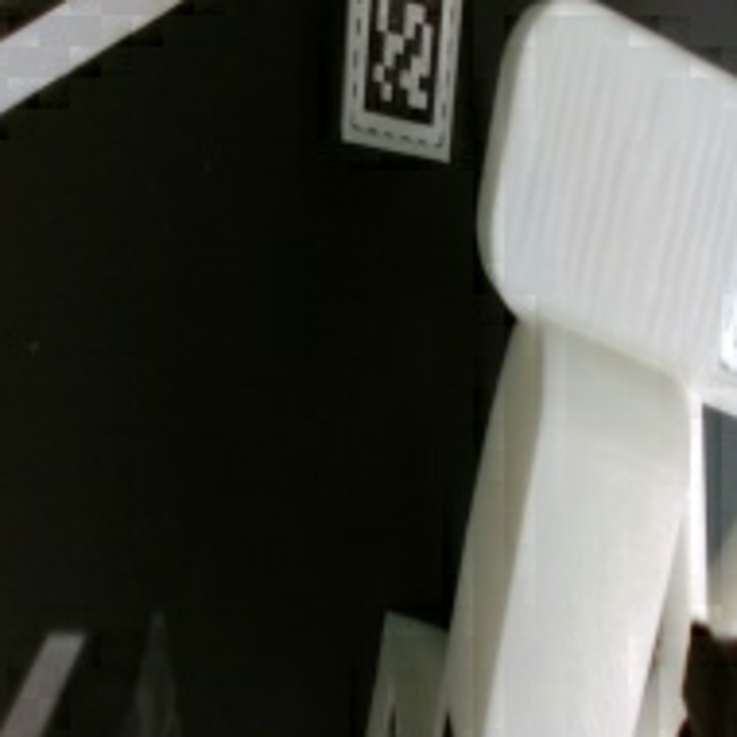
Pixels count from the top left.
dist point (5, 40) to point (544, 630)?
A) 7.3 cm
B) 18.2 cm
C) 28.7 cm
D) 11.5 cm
B)

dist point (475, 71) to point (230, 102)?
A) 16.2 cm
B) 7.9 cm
B)

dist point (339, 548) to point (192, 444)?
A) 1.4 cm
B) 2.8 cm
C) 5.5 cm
C)

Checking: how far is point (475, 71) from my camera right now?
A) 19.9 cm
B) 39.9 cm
A)

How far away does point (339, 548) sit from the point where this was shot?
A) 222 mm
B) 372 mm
A)

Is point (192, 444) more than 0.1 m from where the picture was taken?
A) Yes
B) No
A)

